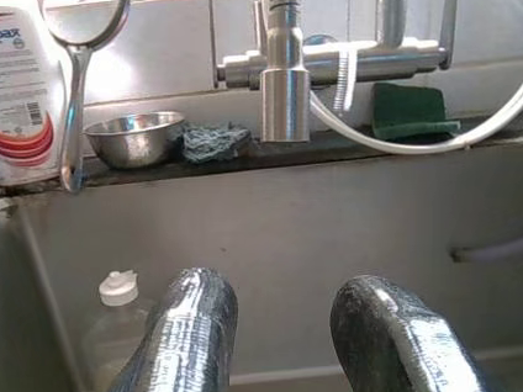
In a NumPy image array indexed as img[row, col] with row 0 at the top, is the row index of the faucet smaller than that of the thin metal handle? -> yes
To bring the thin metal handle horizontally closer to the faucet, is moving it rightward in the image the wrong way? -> no
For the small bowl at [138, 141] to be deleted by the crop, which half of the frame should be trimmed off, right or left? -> left
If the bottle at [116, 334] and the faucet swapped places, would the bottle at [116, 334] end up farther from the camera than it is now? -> no
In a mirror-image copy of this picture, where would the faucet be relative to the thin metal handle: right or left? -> left
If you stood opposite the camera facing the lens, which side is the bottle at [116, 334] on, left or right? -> right
